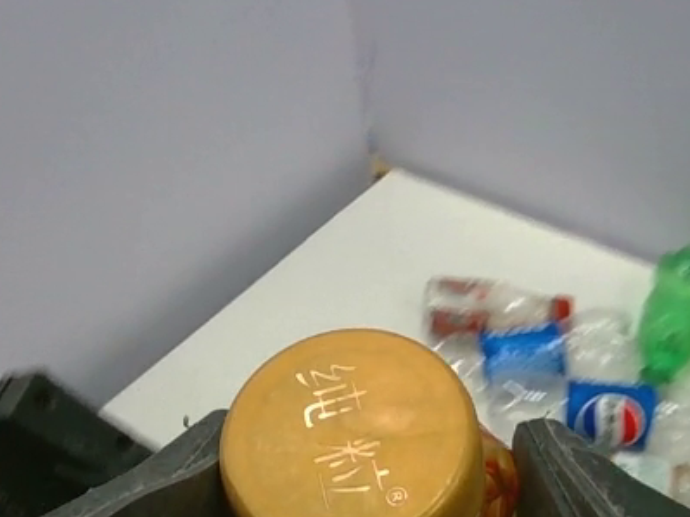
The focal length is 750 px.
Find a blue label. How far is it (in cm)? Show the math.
Position in the image: (609, 407)
Edges: (565, 413), (650, 417)
Size in pixels = sqrt((650 - 565)^2 + (417 - 413)^2) = 85 px
Real size ≈ 6.9 cm
Depth = focal length * real size / size in pixels = 750 * 6.9 / 85 = 60.9 cm
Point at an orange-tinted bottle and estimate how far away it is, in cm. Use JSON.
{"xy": [369, 476], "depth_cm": 10.3}
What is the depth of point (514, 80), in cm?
79.1
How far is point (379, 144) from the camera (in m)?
1.001
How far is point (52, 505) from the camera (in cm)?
26.4
